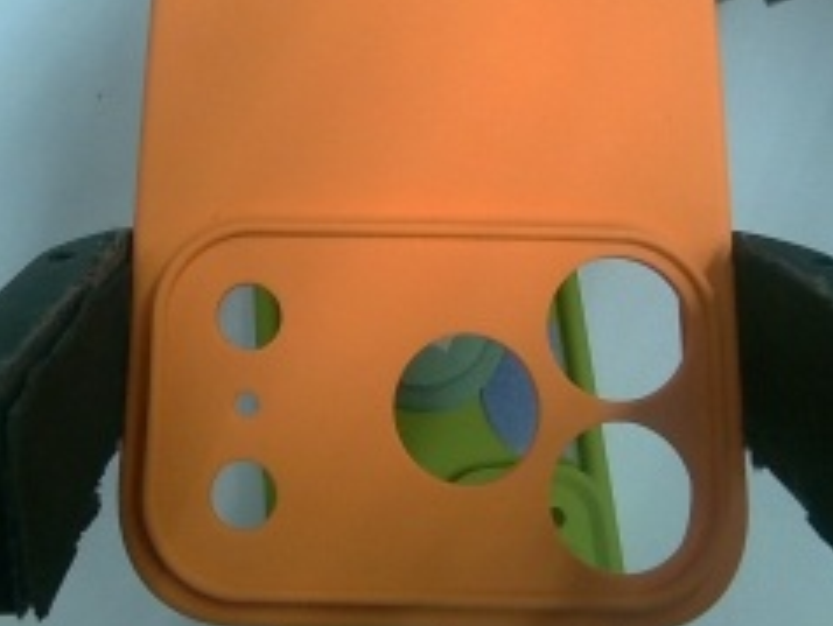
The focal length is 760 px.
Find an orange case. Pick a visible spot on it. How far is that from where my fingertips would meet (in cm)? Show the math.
Where the fingertips would meet: at (425, 278), depth ≈ 11.4 cm
Orange case: at (435, 96), depth ≈ 8.7 cm
Ahead = object depth - fingertip depth = 8.7 - 11.4 = -2.7 cm
Right of the fingertips ≈ -0.1 cm
Down from the fingertips ≈ -2.2 cm
Total distance = sqrt(ahead^2 + right^2 + down^2) = sqrt((-2.7)^2 + (-0.1)^2 + (-2.2)^2) = 3.5 cm
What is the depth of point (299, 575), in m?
0.08
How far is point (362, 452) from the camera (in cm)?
8.3
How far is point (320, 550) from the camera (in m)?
0.08
